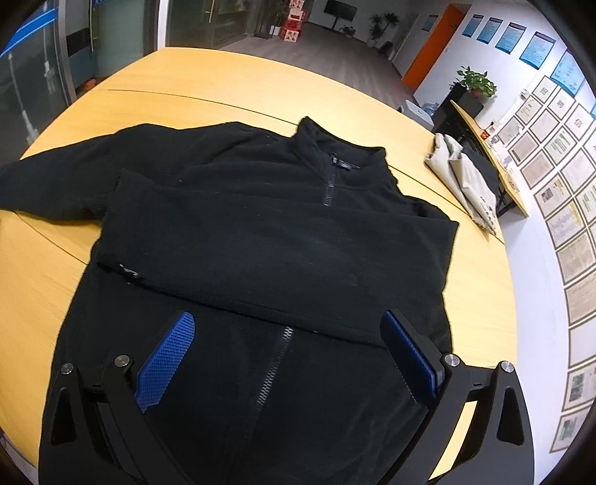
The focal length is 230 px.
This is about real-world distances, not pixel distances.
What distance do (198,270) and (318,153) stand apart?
0.882ft

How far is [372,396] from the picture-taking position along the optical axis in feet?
0.747

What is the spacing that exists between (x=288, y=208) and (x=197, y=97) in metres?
0.349

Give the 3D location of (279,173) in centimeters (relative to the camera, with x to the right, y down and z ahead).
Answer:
(-1.2, -11.2, 33.4)

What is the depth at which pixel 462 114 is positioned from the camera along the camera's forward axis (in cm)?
143.2

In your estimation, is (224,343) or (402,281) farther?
(402,281)

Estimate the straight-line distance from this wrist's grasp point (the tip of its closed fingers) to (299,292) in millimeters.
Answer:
138

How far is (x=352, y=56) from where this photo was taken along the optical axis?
3.525 meters

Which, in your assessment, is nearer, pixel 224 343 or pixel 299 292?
pixel 224 343

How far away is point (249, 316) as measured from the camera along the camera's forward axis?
240mm

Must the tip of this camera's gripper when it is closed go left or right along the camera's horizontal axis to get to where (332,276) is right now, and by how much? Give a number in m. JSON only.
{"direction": "right", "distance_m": 0.056}

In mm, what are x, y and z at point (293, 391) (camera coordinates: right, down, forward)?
(7, 156, 214)

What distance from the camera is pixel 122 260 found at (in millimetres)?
221

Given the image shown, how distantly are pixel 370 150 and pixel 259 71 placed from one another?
418 mm

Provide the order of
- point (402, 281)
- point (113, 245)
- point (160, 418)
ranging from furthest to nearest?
point (402, 281)
point (113, 245)
point (160, 418)

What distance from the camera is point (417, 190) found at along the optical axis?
0.438 meters

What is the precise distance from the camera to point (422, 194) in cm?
43.9

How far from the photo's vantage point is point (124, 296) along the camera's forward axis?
206 millimetres

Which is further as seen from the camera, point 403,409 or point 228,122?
point 228,122

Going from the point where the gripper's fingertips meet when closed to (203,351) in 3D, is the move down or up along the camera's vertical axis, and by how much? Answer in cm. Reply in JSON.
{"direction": "down", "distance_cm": 7.1}

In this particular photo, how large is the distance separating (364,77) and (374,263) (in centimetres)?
410.7

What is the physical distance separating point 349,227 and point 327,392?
22.6cm

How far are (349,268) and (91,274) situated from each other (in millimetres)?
334

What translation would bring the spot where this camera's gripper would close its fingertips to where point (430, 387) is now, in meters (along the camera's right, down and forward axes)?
(0.049, 0.012, -0.072)

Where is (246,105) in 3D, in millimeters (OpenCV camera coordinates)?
(-87, -300, 413)

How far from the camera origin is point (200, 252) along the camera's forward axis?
0.254 meters

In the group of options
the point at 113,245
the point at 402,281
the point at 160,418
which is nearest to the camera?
the point at 160,418
